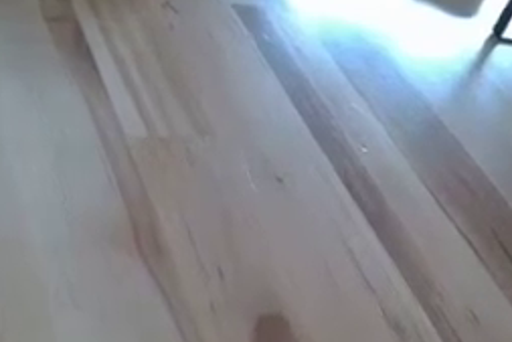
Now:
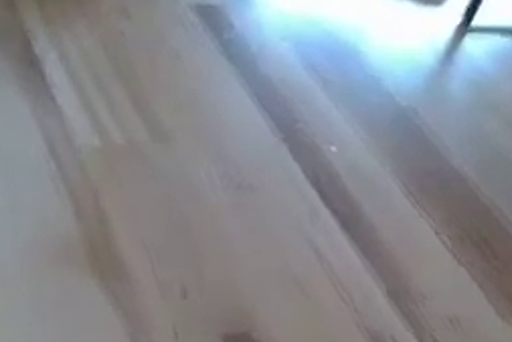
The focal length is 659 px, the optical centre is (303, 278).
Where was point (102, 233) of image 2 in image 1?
[145, 215]
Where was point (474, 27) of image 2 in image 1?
[504, 39]
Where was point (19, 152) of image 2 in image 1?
[70, 136]
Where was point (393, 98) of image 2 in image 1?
[424, 104]
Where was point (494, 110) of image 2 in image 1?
out of view
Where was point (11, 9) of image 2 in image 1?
[64, 0]
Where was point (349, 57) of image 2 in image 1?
[382, 62]
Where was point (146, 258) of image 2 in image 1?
[186, 240]
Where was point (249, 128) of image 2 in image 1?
[285, 125]
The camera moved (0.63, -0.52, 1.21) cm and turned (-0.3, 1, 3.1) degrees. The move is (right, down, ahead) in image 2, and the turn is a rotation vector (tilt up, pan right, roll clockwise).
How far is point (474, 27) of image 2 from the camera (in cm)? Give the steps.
Same point in image 1: (504, 39)
Lens distortion: small
Corrected for the turn = (504, 39) rotated by (0.3, -1, -3.1) degrees = (479, 26)
Disparity in x = 479 - 474 = 5 px, too small to triangulate
Estimated depth ≈ 45.3 cm
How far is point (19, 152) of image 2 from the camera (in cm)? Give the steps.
Same point in image 1: (70, 136)
Lens distortion: small
Corrected for the turn = (70, 136) rotated by (0.3, -1, -3.1) degrees = (49, 145)
Disparity in x = 49 - 19 = 30 px
Pixels from centre = 49 - 303 = -254 px
Depth = (focal length · move right - pixels from centre · move ahead) / disparity = (659 · 0.63 - (-254) · 1.21) / 30 = (415.17 - (-307.34)) / 30 = 722.51 / 30 = 24.1 cm
